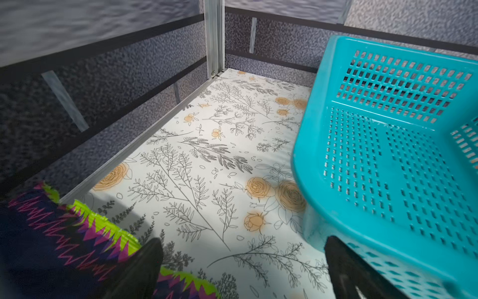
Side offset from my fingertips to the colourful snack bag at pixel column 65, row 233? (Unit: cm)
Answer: 12.6 to the left
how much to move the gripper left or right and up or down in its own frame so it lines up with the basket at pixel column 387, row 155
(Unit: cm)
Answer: 21.5 to the right, 3.1 down
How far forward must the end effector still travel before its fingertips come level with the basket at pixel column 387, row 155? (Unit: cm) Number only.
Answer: 15.3
